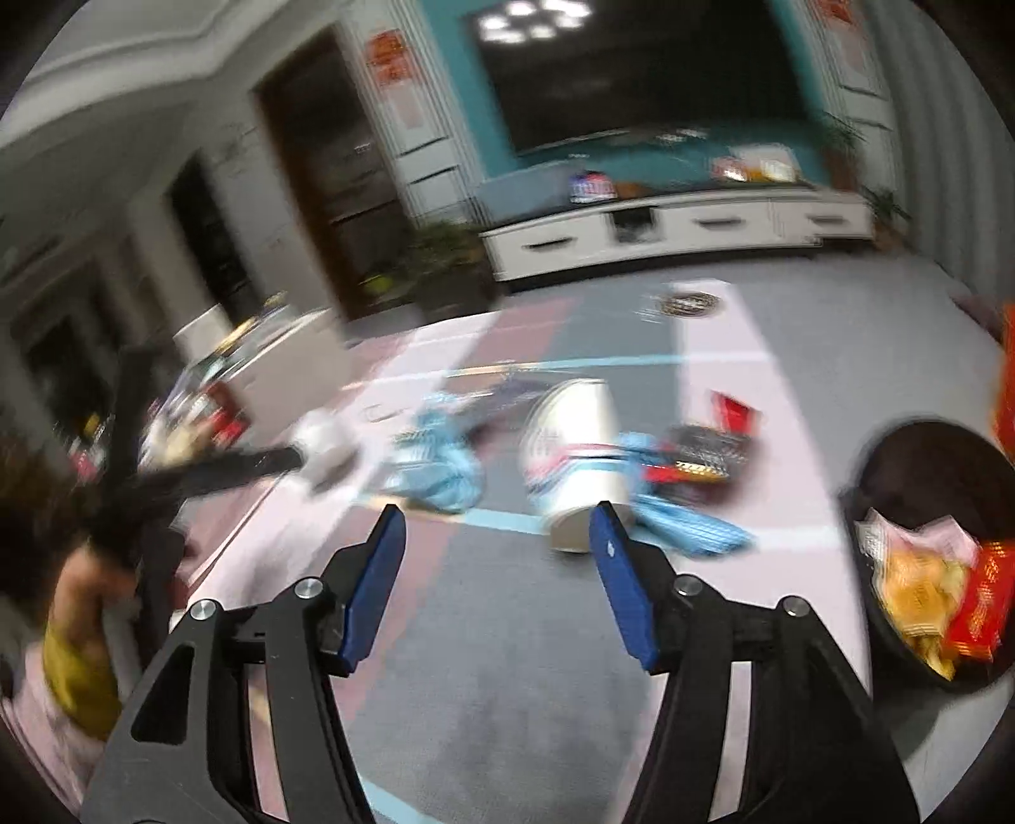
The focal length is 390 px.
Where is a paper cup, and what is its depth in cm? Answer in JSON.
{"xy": [572, 456], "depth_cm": 21.6}
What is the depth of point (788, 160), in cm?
128.0
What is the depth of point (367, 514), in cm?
31.8
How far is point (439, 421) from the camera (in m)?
0.313
